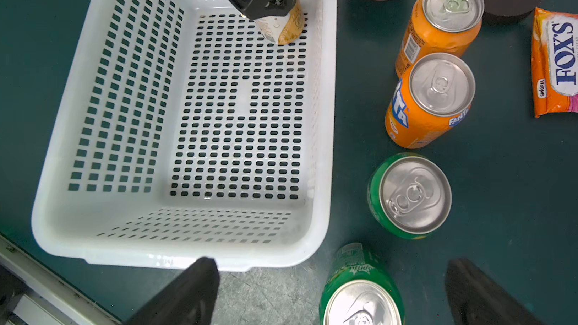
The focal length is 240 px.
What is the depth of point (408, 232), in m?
0.192
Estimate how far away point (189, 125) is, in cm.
33.7
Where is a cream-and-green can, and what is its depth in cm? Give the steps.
Location: (285, 30)
Edge pixels: (266, 38), (301, 6)
Apparent size = sqrt((301 - 266)^2 + (38 - 6)^2) = 47 px
Physical size: about 6.1 cm
Distance = focal length * physical size / apparent size = 240 * 6.1 / 47 = 31.1 cm
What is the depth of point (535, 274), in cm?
27.4
